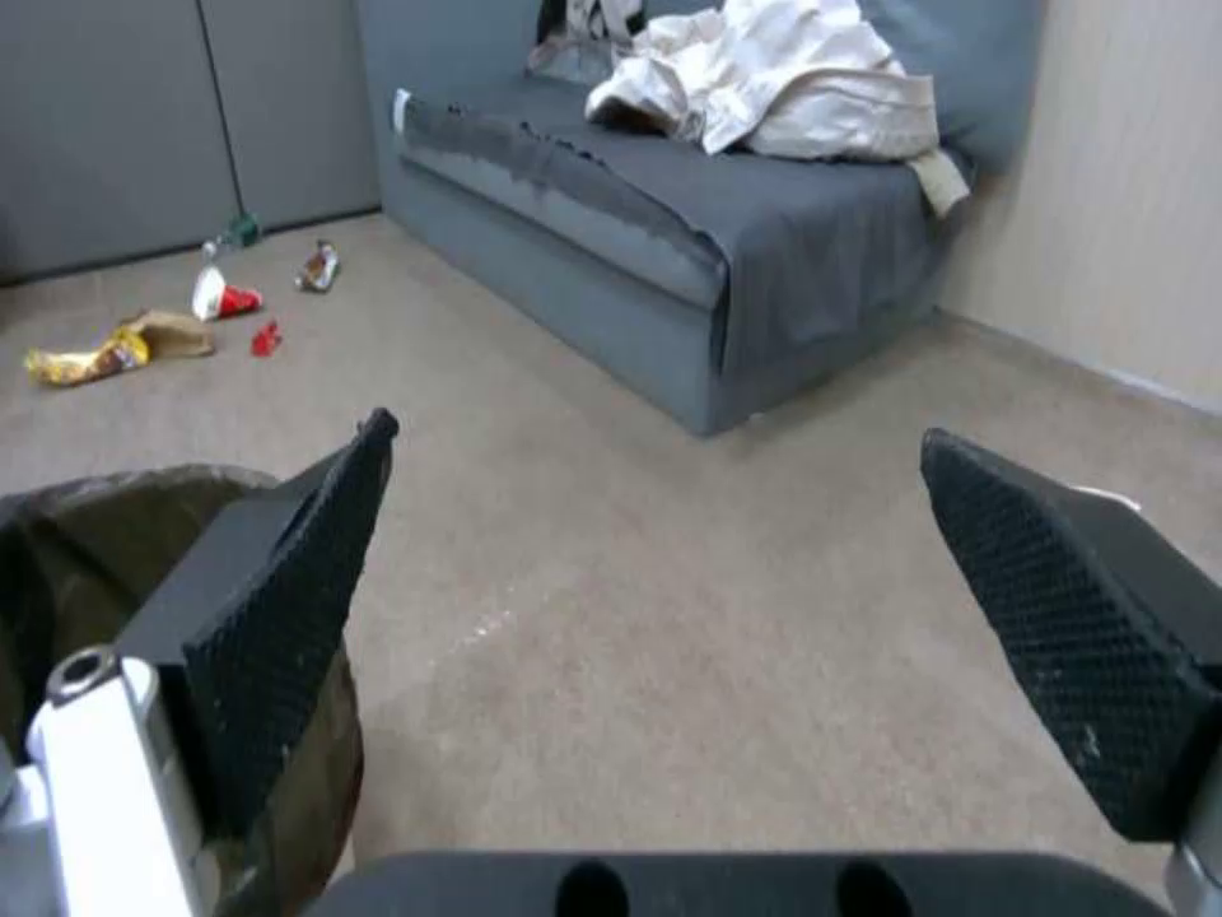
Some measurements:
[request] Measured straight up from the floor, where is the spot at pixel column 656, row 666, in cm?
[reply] 0 cm.
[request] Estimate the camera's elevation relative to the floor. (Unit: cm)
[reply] 49 cm.
